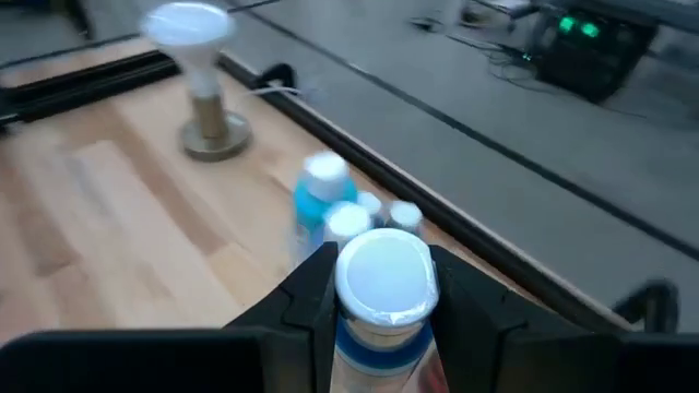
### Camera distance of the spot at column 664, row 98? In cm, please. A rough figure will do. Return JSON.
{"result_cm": 257}

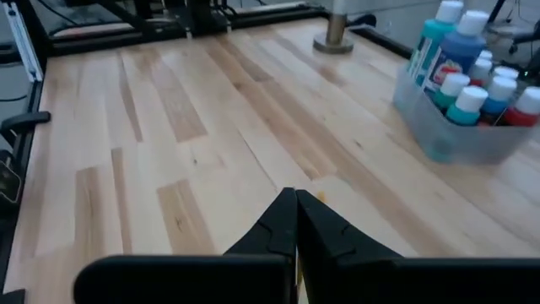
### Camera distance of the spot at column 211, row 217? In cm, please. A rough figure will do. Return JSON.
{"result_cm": 31}

